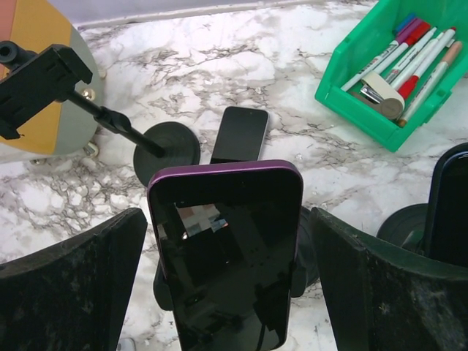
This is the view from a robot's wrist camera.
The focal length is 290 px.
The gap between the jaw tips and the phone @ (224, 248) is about 1.7 centimeters.
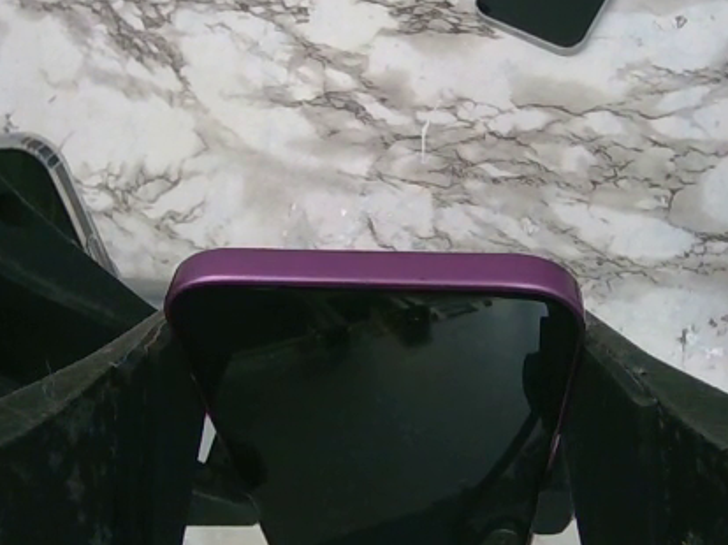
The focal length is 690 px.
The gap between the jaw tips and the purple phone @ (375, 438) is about 2.6 centimeters.
